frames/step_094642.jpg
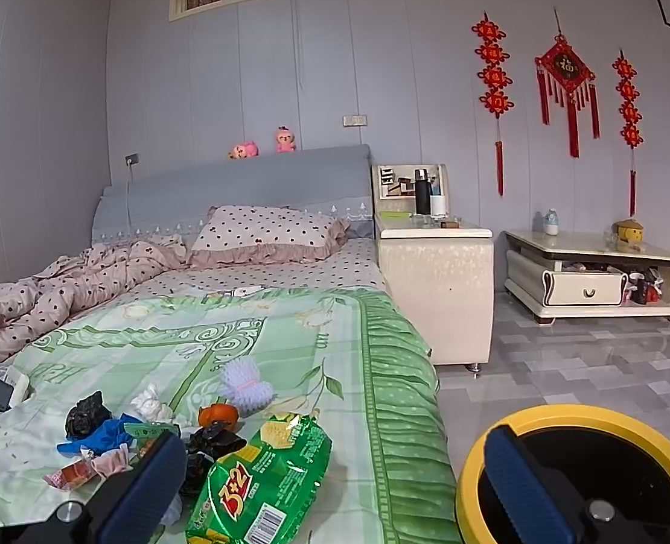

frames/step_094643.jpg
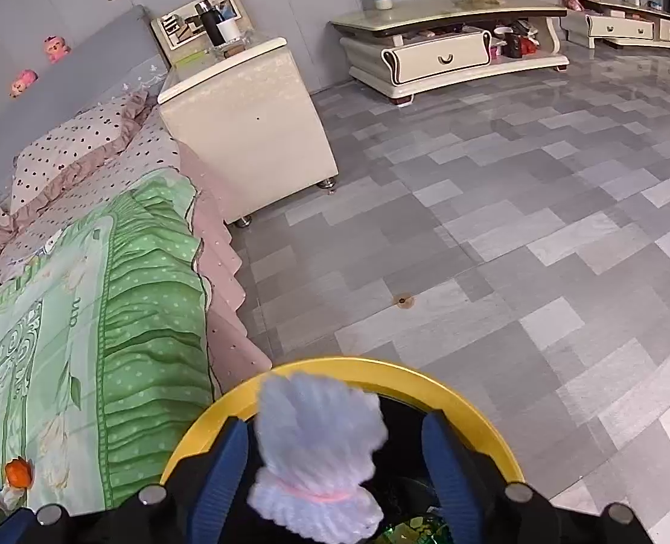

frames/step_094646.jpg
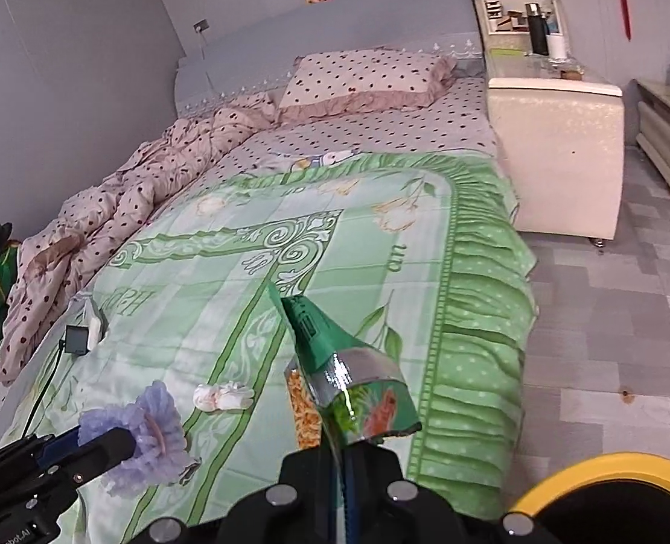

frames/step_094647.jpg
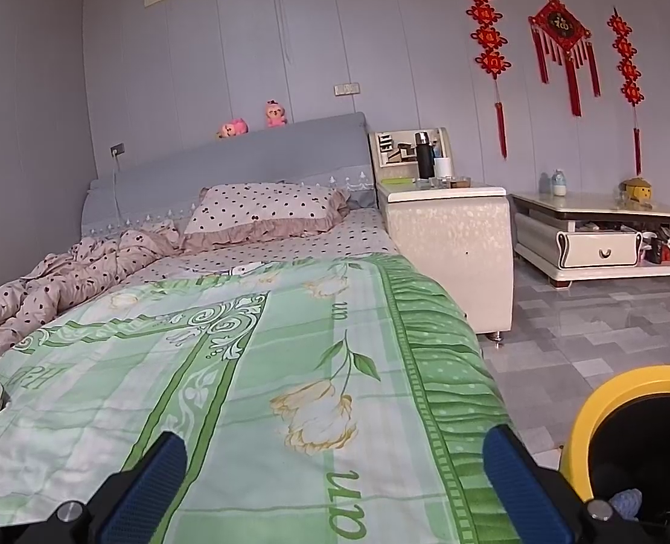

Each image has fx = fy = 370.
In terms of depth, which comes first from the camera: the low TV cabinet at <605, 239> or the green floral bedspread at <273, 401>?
the green floral bedspread
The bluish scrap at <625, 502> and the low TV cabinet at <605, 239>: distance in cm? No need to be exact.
roughly 194 centimeters
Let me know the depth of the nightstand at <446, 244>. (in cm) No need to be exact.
roughly 129 centimeters
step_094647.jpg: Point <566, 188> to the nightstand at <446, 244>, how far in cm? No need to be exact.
roughly 169 centimeters
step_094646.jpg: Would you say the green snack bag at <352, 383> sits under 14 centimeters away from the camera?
yep
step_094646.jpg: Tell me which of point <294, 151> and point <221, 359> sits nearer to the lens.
point <221, 359>
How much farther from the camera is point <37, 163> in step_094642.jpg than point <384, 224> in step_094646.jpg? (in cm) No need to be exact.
114 centimeters
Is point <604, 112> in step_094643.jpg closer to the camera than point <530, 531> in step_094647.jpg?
nope
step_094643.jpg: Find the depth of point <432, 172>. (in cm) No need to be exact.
roughly 131 centimeters
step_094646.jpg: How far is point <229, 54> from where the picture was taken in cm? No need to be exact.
roughly 206 centimeters
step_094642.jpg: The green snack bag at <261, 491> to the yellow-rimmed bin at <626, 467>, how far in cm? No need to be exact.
roughly 41 centimeters
